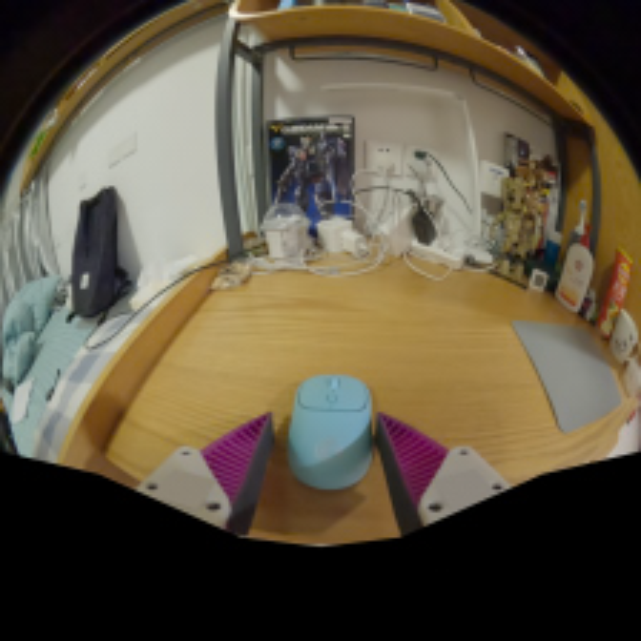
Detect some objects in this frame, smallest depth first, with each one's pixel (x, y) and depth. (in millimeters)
white power adapter: [396, 230]; 448 mm
Gundam model box: [310, 158]; 454 mm
white power adapter: [353, 241]; 469 mm
white power strip: [427, 253]; 474 mm
white power adapter: [330, 233]; 489 mm
white wall socket: [413, 167]; 491 mm
white wall socket: [384, 158]; 492 mm

